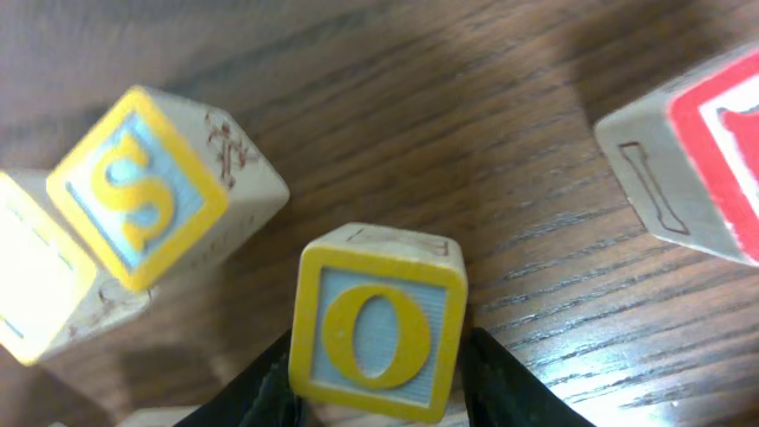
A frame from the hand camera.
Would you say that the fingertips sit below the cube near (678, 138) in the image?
yes
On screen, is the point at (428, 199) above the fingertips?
yes
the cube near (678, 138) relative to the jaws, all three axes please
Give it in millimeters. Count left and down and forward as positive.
(-47, -57, -12)
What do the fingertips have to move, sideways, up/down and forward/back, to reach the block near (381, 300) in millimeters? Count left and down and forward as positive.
(-1, -29, -17)
